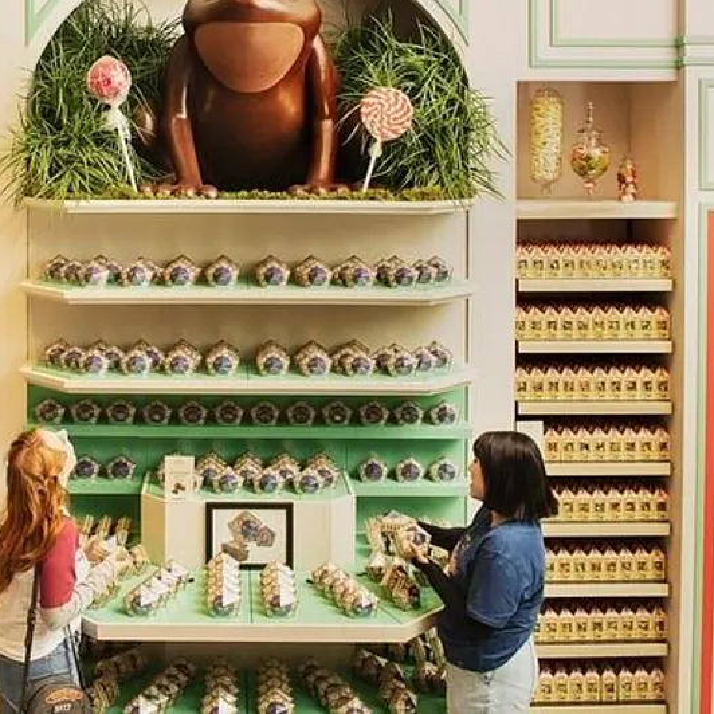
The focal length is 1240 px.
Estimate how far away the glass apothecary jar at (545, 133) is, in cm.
408.2
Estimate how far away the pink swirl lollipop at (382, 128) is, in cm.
370.7
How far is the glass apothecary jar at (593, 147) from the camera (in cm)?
413.7
